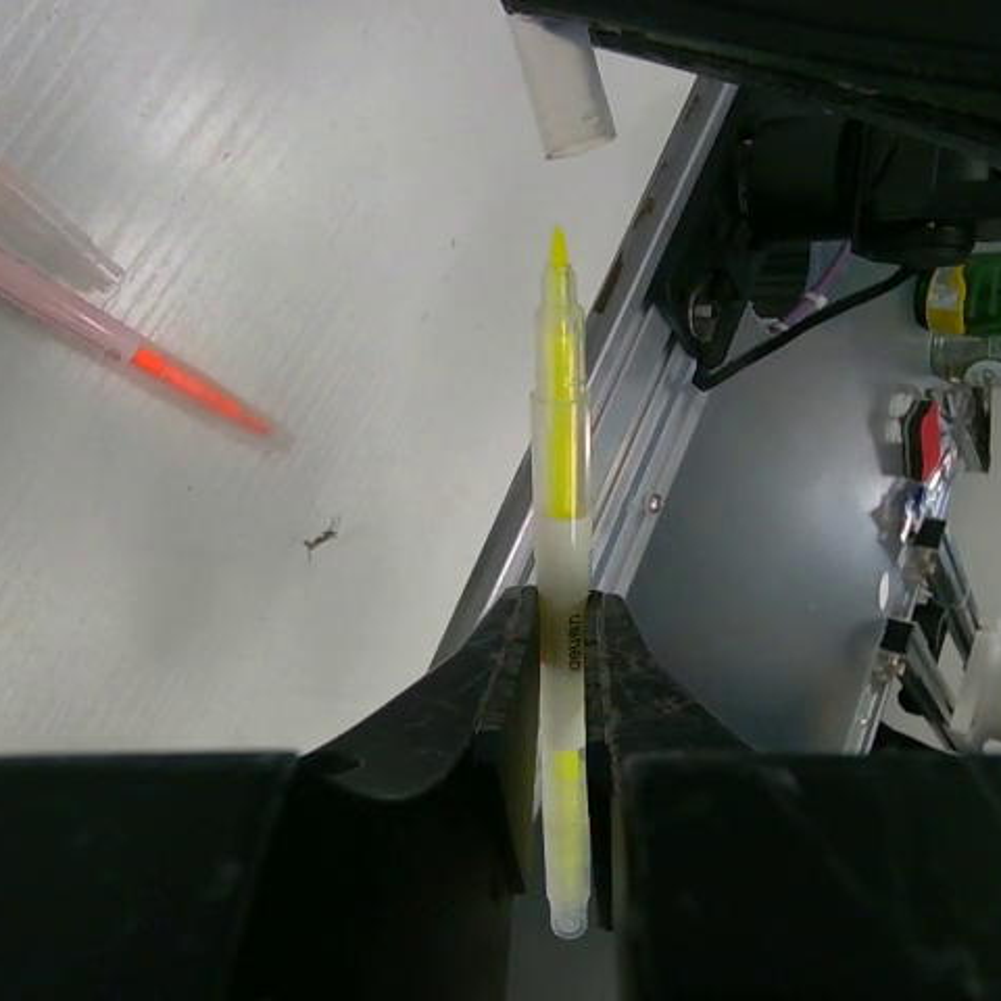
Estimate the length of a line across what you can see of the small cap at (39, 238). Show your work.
True span ~ 1.4 cm
Edges: (23, 257), (64, 212)
Span in the image = sqrt((64 - 23)**2 + (257 - 212)**2) = 61 px
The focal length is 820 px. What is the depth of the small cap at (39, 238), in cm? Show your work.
Depth = focal length * true span / span in the image = 820 * 1.4 / 61 = 18.8 cm
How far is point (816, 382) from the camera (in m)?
0.558
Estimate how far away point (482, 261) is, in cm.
30.5
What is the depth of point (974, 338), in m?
0.707
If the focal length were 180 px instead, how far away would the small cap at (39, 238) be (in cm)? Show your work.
Depth = focal length * true span / span in the image = 180 * 1.4 / 61 = 4.1 cm
